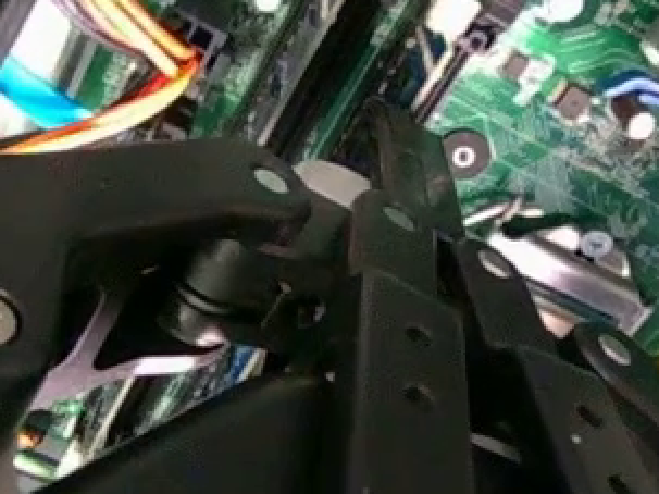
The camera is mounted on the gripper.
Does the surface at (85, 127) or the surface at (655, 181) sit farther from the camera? surface at (655, 181)
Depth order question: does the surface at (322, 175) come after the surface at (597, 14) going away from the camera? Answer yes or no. No.
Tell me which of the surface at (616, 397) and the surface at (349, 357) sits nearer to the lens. surface at (349, 357)
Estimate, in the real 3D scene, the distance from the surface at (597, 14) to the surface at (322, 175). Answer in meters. 0.073
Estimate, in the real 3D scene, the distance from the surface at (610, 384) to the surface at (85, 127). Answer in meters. 0.090
